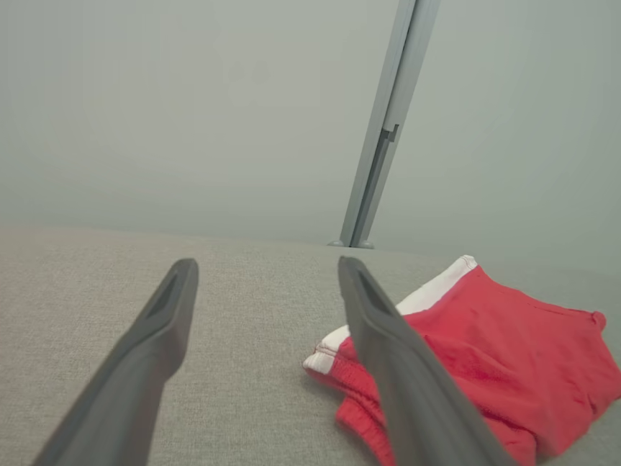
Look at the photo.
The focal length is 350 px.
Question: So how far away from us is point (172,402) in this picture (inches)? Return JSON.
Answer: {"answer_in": 8.4}

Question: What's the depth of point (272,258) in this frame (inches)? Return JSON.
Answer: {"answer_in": 16.5}

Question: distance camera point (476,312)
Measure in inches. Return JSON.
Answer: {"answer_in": 13.5}

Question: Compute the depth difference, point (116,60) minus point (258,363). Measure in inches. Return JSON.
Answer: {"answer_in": 11.9}

